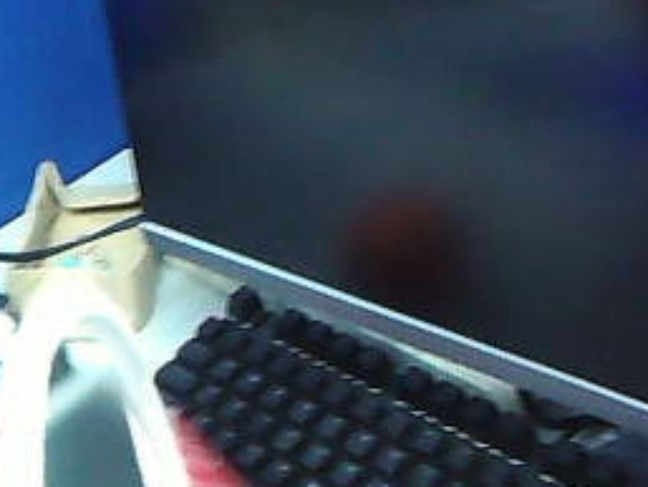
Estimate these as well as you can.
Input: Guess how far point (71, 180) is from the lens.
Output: 894 millimetres
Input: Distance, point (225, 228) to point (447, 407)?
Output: 156 millimetres
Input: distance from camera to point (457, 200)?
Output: 473 millimetres
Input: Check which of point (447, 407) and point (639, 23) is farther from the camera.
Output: Point (447, 407)
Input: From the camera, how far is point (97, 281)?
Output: 734 millimetres
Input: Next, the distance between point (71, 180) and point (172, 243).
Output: 329 millimetres
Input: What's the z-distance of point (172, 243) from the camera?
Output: 592 millimetres
